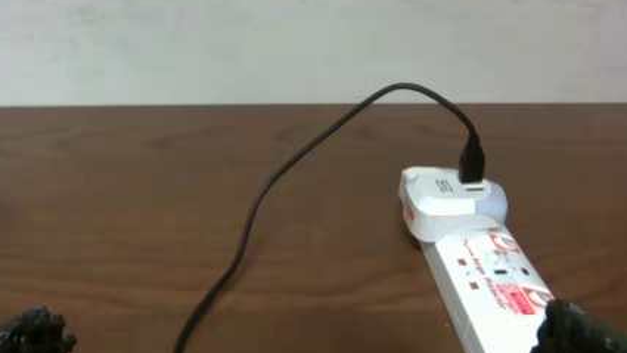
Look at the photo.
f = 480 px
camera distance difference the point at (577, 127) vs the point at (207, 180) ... 12.1 centimetres
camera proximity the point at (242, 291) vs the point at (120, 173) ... the point at (242, 291)
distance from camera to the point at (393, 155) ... 49.4 centimetres
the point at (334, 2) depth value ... 55.5 centimetres
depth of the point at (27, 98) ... 58.3 centimetres
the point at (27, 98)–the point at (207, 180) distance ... 30.9 centimetres
